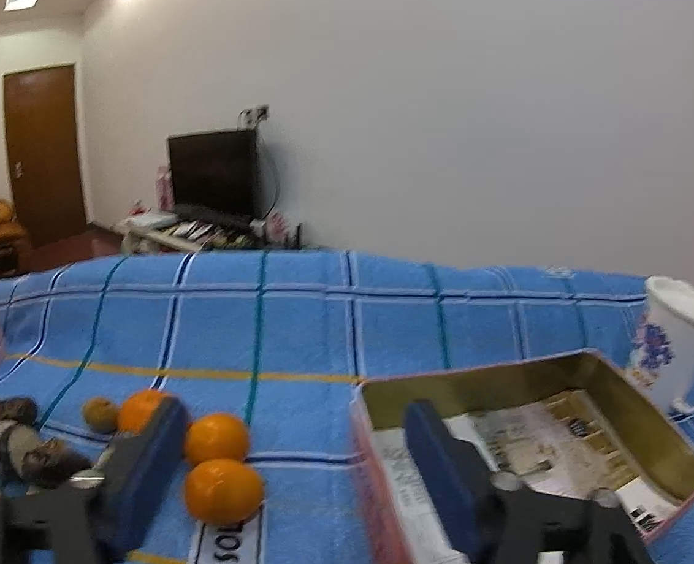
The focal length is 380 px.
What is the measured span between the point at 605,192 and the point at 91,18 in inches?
183.10

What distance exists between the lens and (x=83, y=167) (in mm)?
3412

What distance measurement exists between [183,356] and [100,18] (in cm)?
423.8

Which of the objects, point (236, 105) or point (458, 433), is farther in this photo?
point (236, 105)

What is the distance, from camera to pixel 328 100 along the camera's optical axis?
1464 mm

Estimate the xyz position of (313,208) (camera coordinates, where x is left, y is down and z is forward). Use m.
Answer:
(0.146, -0.334, 1.678)

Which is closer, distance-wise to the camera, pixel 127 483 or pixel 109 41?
pixel 127 483

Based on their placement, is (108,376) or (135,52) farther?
(135,52)

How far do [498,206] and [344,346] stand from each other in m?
1.084

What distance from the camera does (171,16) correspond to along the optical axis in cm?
187.4

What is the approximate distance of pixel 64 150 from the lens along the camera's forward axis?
3166mm

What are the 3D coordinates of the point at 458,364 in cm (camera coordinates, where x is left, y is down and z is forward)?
(-9.6, 6.8, 30.5)

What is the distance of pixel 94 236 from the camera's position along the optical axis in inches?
138.17

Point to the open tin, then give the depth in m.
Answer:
(523, 373), 0.240 m

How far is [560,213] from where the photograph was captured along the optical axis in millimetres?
1070

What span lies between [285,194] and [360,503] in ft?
5.553

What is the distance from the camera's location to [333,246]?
1.675m

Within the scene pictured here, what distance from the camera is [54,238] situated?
130.73 inches
